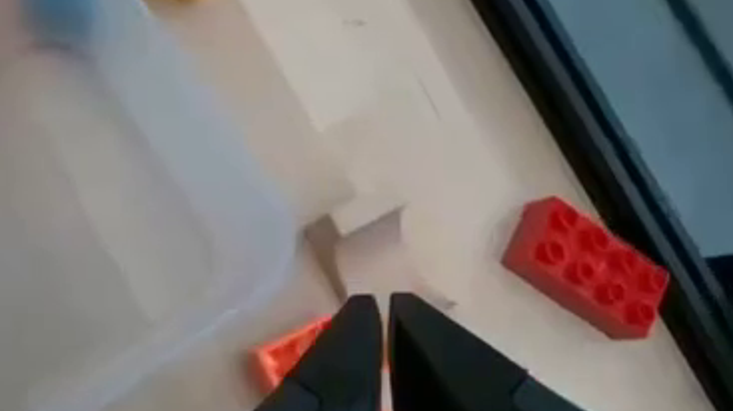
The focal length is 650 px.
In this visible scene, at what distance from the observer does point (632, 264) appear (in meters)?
0.279

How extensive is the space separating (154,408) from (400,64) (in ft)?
0.559

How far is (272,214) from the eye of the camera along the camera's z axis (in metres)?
0.248

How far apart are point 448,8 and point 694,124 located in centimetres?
143.6

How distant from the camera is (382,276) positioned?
0.259m

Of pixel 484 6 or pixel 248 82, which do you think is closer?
pixel 248 82

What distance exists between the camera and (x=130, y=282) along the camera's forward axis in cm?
22.3

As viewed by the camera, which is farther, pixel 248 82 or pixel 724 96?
pixel 724 96

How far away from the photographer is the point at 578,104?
29.0 centimetres

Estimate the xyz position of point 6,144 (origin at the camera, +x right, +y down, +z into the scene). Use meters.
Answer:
(-0.125, -0.021, 0.218)

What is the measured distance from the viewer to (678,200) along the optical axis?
4.847 feet

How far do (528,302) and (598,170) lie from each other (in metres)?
0.066

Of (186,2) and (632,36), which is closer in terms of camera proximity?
(186,2)

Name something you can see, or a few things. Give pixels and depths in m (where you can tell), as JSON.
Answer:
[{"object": "black frame rail", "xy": [578, 86], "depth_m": 0.295}, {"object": "orange-red block", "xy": [290, 356]}, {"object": "red brick", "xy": [586, 272], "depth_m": 0.271}]

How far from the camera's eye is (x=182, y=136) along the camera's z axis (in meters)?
0.242

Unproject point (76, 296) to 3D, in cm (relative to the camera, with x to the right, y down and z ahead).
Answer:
(-9.9, 3.1, 21.5)

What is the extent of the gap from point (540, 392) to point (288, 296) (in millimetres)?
178

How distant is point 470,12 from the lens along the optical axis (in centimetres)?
30.4
